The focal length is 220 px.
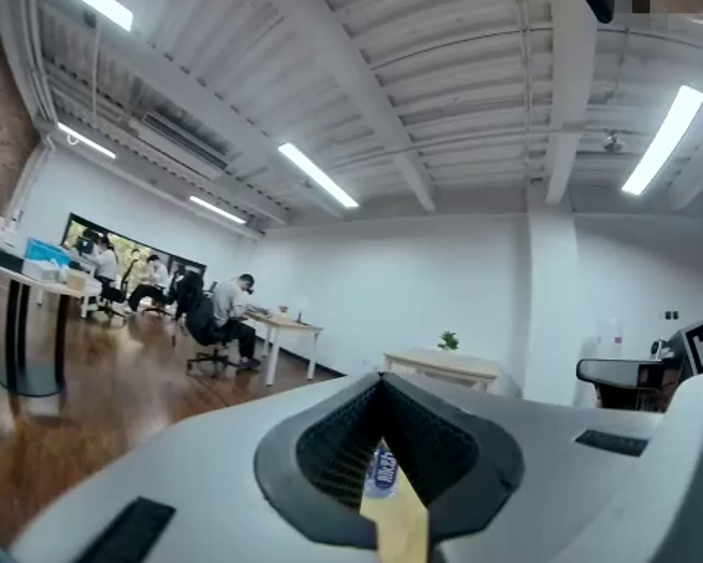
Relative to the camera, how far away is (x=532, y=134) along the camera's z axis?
1138 millimetres

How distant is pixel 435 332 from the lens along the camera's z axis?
265.9cm

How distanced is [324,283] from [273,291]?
4.695 feet

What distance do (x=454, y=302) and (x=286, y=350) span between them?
308.3 cm

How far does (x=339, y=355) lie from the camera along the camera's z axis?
3.420 metres

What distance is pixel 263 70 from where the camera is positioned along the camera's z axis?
1.510 metres

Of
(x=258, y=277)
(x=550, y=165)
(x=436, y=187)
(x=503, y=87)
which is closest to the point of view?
(x=503, y=87)

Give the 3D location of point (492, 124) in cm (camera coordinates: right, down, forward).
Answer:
(132.1, -148.9, 154.7)

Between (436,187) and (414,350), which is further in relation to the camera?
(436,187)

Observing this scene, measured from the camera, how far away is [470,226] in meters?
2.610

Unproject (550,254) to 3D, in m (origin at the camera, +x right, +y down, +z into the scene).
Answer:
(2.143, -0.249, 1.845)

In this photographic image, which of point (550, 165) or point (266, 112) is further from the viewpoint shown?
point (266, 112)

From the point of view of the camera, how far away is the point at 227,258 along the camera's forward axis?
5418mm

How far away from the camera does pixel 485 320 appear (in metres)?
2.326

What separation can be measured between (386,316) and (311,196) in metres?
2.157

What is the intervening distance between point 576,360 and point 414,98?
3.016m

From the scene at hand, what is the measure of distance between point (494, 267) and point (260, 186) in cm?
416.3

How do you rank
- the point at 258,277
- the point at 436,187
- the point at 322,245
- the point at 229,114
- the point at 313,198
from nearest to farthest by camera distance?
the point at 229,114 < the point at 436,187 < the point at 313,198 < the point at 322,245 < the point at 258,277

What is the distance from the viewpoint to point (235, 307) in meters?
2.462

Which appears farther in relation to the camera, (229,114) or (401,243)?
(401,243)

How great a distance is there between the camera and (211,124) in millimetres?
1957

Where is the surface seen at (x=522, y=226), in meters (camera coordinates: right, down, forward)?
(2.099, -0.650, 2.212)

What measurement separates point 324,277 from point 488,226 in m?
2.714
